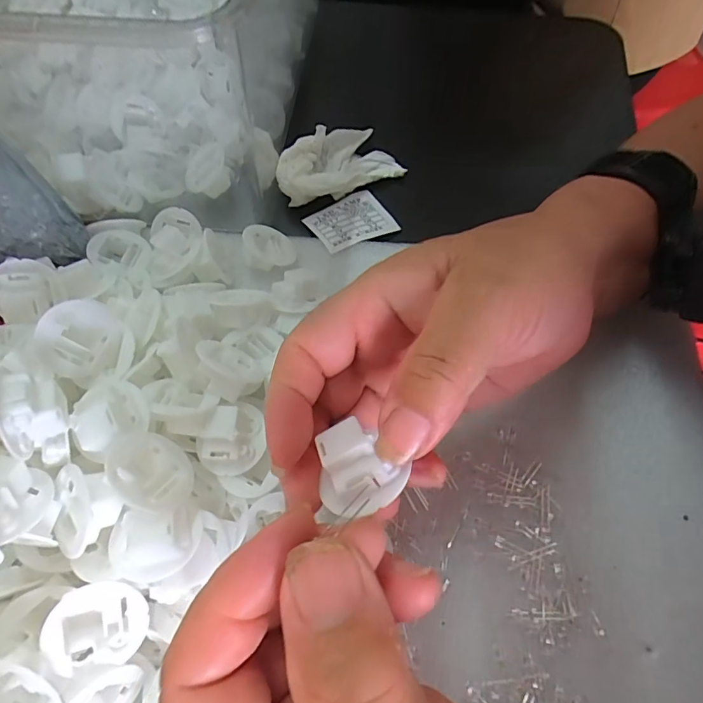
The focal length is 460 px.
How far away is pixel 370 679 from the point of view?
86 mm

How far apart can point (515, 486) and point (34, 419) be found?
20.1 cm

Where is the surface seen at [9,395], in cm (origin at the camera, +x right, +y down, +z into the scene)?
(-11.6, 1.5, 15.6)

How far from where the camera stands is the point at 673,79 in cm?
71.5

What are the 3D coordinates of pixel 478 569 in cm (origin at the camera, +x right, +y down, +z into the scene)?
(5.7, 9.8, 20.8)

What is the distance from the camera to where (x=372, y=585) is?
0.097 m

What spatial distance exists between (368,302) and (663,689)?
200 millimetres

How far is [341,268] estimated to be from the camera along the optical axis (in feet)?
0.930

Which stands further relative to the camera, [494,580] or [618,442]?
[618,442]

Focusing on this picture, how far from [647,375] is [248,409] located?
20.9cm

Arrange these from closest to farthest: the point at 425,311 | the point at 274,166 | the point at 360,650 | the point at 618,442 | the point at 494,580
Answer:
the point at 360,650
the point at 425,311
the point at 494,580
the point at 618,442
the point at 274,166

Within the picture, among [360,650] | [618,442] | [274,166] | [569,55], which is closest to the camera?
[360,650]

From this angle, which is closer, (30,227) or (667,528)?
(667,528)

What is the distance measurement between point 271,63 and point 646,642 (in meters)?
0.382

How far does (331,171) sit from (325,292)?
0.354 ft

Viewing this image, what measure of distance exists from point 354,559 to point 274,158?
0.280m

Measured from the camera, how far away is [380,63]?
543 millimetres

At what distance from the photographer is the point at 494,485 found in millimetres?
221

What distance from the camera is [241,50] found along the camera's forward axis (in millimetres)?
299

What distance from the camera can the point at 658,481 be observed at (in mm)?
223

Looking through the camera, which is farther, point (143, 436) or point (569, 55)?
point (569, 55)

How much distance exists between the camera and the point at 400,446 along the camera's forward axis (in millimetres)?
143

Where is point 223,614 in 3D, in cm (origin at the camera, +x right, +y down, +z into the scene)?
(-2.7, 5.6, 9.8)
